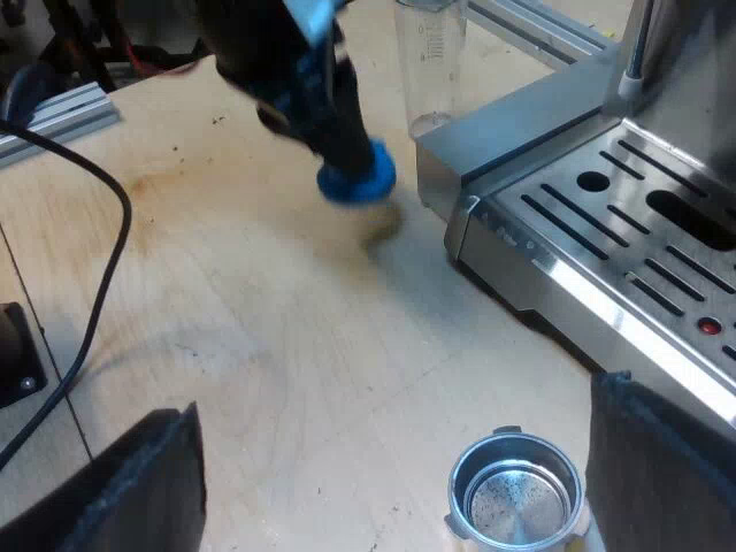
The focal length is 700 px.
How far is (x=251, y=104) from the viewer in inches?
23.81

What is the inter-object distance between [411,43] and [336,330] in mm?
206

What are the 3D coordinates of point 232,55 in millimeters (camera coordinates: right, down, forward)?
(-68, -109, 331)

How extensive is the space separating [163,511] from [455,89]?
1.577 ft

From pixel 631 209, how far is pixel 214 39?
0.242 metres

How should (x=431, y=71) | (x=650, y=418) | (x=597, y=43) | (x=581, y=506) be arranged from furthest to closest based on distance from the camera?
(x=597, y=43)
(x=431, y=71)
(x=581, y=506)
(x=650, y=418)

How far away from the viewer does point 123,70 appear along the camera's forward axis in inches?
70.90

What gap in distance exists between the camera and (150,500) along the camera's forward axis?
0.288 ft

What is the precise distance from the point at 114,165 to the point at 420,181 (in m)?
0.249

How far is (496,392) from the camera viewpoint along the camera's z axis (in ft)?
1.294

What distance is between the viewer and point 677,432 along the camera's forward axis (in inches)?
3.53

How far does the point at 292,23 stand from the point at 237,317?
19.1cm

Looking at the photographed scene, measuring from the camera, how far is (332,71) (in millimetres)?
340

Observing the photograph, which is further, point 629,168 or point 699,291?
point 629,168

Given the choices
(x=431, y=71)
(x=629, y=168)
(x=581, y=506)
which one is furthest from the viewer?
(x=431, y=71)

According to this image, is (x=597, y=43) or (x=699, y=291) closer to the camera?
(x=699, y=291)

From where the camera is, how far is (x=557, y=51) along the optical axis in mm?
590

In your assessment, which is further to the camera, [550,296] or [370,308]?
[370,308]

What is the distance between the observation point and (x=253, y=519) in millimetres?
356

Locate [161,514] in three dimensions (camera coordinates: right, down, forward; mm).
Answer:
(-28, 29, 92)

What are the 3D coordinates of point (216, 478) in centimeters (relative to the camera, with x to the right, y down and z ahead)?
(-8.5, 10.1, 37.2)

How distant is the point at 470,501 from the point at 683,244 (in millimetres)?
179

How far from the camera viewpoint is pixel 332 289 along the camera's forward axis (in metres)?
0.455
